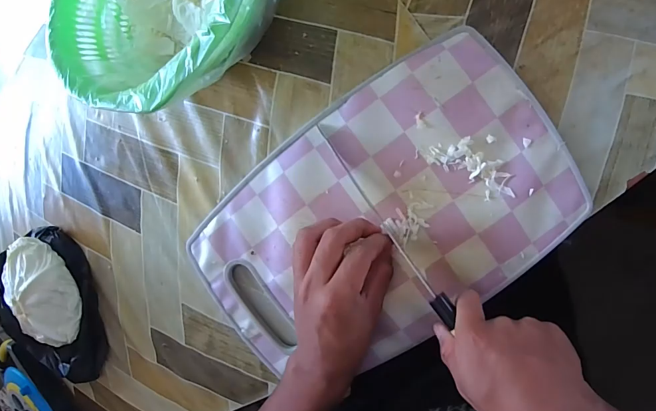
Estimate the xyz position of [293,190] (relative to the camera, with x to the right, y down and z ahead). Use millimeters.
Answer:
(-32, -13, 372)

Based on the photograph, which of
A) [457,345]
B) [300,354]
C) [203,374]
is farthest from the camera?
[203,374]

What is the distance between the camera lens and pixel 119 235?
454 mm

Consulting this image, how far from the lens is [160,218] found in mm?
433

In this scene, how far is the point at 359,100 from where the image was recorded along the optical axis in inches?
13.62

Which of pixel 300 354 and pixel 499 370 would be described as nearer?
pixel 499 370

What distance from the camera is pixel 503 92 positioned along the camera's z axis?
1.024ft

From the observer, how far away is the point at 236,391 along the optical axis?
44.0 centimetres

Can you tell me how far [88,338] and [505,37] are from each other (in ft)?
2.00

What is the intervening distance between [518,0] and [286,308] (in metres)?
0.37

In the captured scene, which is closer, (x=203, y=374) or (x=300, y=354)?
(x=300, y=354)

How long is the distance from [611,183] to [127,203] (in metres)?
0.51

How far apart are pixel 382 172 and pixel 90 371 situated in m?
0.51

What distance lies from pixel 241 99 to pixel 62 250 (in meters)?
0.32

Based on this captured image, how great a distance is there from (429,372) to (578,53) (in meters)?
0.33

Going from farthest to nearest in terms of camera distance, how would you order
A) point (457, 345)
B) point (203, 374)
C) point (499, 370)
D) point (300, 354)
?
point (203, 374), point (300, 354), point (457, 345), point (499, 370)

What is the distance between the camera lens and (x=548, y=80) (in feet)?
1.03

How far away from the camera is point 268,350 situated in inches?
15.94

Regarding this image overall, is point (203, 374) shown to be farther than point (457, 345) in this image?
Yes

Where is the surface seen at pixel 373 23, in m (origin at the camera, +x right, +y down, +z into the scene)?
(0.037, -0.165, 0.344)

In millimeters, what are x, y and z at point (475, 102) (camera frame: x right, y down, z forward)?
(121, -86, 316)

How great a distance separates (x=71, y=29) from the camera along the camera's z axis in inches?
12.44

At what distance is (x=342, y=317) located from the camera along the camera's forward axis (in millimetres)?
302
